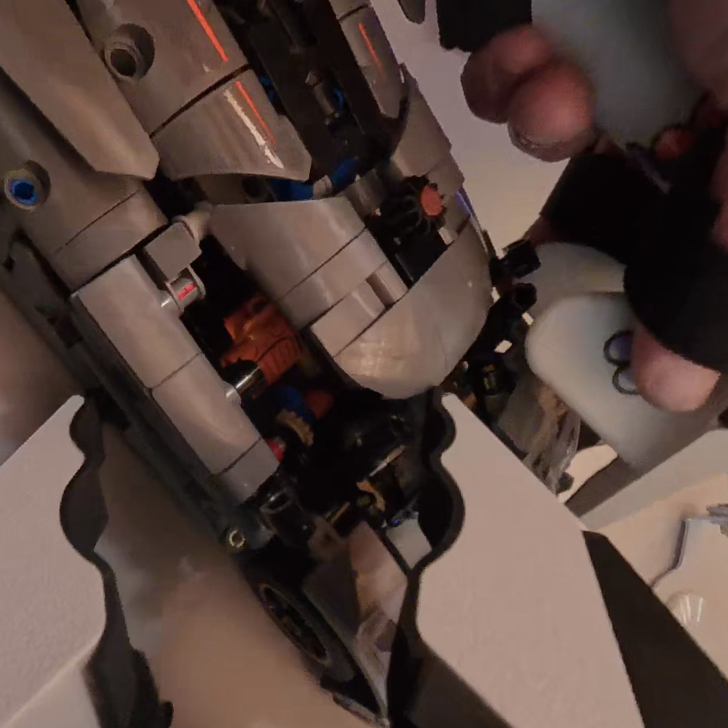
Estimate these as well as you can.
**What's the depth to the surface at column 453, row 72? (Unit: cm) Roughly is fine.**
Approx. 28 cm

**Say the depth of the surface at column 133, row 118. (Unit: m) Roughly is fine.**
Approx. 0.11 m

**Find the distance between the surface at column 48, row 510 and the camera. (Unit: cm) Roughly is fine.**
Approx. 8 cm

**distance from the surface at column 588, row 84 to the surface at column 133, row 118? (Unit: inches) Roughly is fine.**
Approx. 4 in

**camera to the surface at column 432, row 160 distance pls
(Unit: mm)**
Approx. 146 mm

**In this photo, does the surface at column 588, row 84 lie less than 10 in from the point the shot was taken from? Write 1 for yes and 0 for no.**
1

